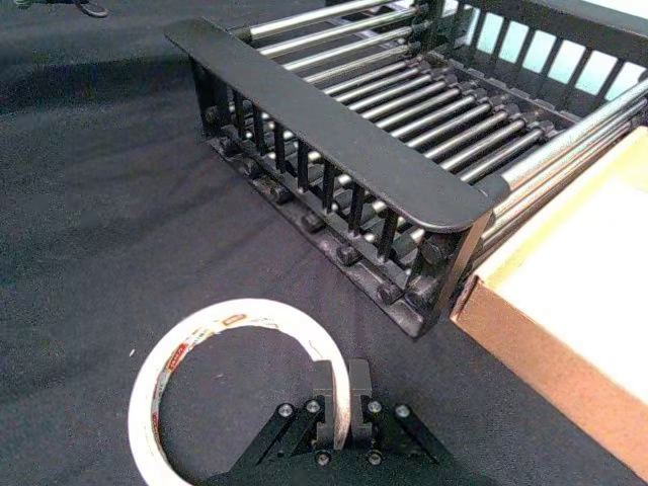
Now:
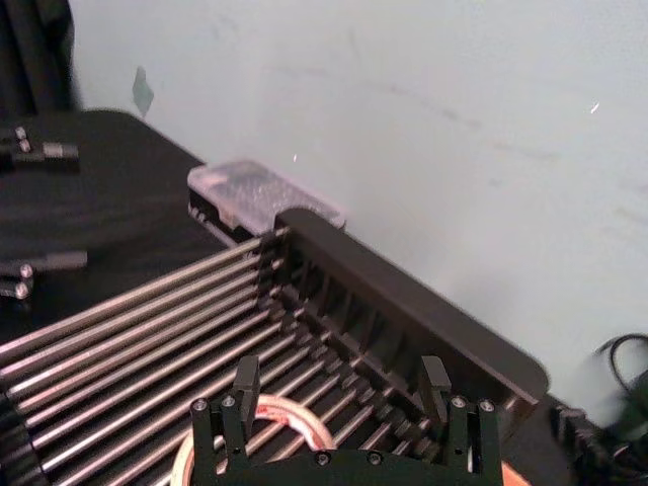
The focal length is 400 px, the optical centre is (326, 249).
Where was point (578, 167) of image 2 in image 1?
out of view
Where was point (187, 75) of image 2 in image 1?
out of view
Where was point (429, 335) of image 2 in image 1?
[592, 30]
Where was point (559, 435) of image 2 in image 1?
out of view
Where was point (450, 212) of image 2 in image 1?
out of view
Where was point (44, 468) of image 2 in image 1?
hidden
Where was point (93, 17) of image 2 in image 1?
out of view
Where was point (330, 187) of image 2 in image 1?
out of view
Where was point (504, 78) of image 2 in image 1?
out of view
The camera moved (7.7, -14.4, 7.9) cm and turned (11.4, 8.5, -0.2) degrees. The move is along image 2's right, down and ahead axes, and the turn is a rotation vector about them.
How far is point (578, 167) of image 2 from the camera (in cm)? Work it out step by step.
In image 1: out of view, so can't triangulate
Depth by eye ≈ 25.1 cm
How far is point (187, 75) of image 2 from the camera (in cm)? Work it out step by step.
In image 1: out of view, so can't triangulate
Depth by eye ≈ 52.0 cm
